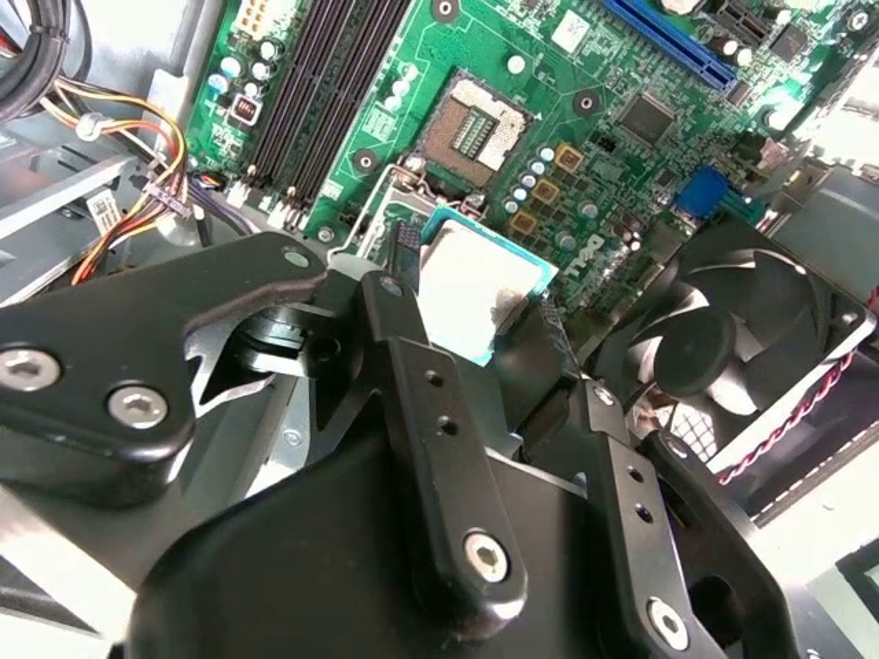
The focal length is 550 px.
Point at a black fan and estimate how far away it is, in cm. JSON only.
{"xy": [736, 321], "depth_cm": 18.9}
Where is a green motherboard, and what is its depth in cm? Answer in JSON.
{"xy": [587, 109], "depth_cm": 24.7}
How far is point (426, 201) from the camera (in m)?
0.263
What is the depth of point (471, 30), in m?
0.232
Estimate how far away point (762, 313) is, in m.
0.188
